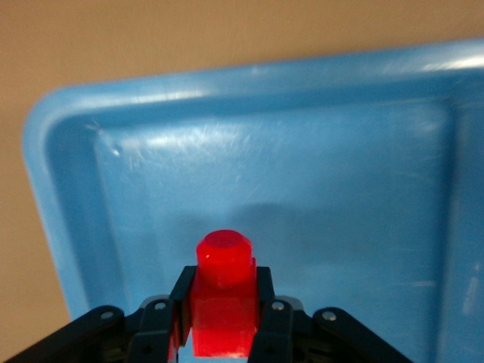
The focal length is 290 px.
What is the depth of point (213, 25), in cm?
15.8
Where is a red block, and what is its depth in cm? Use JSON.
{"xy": [224, 303], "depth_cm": 12.9}
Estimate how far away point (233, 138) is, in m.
0.172
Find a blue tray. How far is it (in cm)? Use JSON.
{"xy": [302, 151], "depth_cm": 17.0}
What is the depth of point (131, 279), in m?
0.204
